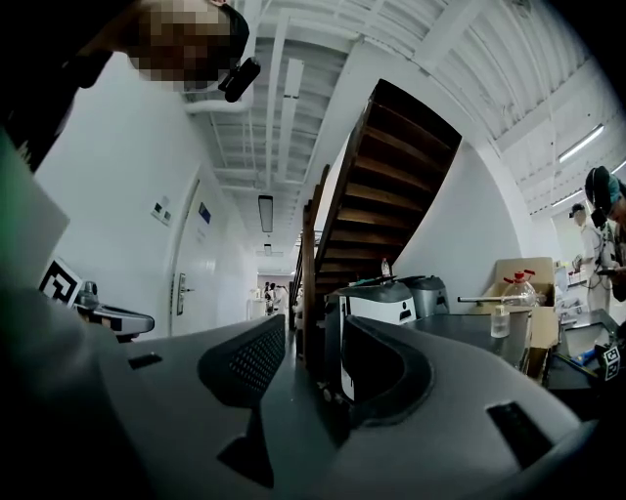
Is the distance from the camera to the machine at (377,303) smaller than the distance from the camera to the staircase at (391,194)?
yes

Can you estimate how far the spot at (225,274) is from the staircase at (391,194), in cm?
around 252.6 centimeters

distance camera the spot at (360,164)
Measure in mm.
around 1189 millimeters

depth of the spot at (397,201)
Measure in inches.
around 58.9 inches

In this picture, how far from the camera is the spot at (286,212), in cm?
around 291.7 centimeters

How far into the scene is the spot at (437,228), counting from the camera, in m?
around 1.479 meters

